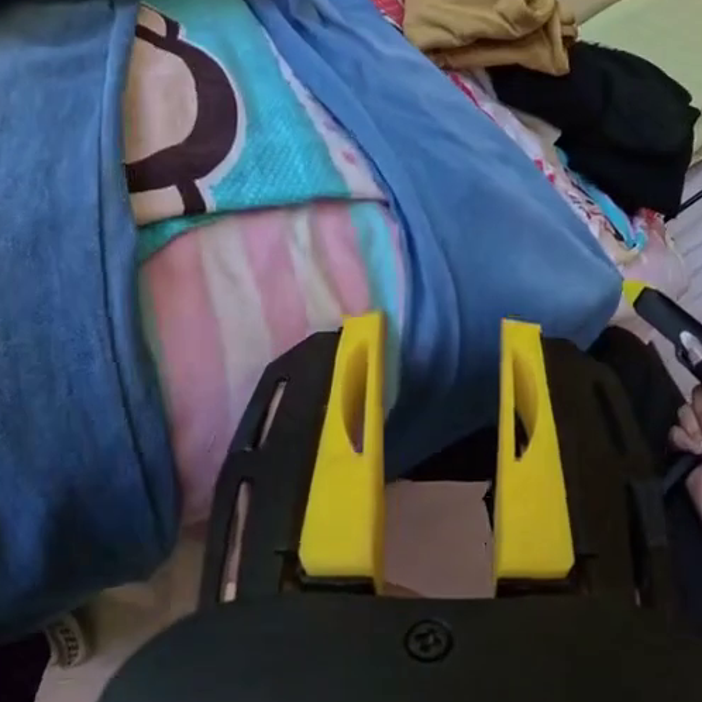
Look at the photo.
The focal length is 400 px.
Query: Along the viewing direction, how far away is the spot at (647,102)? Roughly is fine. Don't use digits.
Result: Five hundred forty-nine millimetres
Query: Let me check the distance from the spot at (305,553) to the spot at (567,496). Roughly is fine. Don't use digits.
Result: Fifty-one millimetres
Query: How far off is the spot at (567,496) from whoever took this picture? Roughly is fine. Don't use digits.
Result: Sixty-seven millimetres
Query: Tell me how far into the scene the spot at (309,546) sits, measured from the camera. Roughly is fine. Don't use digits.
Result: Sixty-nine millimetres
